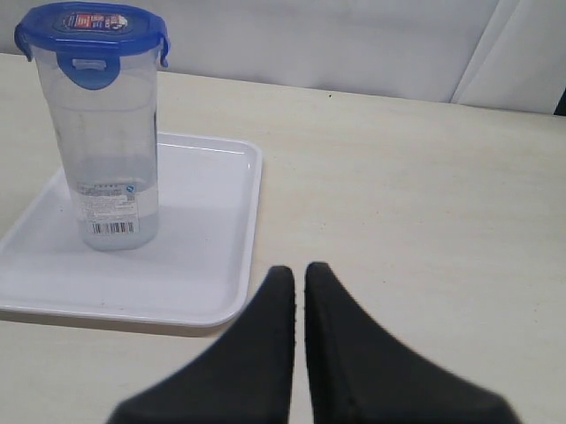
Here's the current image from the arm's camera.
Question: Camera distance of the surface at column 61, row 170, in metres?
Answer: 0.433 m.

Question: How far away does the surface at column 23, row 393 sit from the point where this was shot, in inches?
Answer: 10.3 in.

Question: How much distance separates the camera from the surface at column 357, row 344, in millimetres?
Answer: 74 mm.

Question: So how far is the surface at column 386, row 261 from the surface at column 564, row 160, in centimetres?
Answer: 37.5 cm.

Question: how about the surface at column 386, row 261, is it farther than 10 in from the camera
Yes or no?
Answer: Yes.

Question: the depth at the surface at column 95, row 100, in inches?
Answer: 10.8 in.

